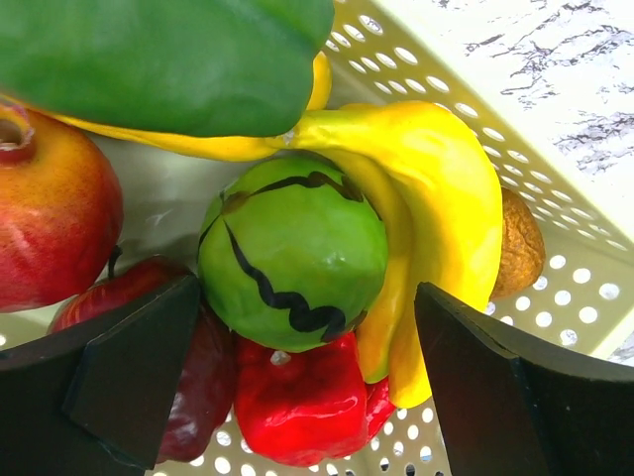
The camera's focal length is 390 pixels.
**Question:** State the distance between the gripper fingertips and the orange-brown fruit @ (522, 260). No need to be exact.
**Answer:** 119 millimeters

**Question:** How far must the arm move sideways so the gripper is aligned with the yellow banana @ (434, 161)? No need to be exact.
**Answer:** right: 45 millimeters

**Question:** Relative to where the hand is now, is the basket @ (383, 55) left or right?
**Answer:** right

**Question:** Tell me the gap between the fingertips and the green fruit @ (293, 250). No need to be exact.
**Answer:** 25 millimeters

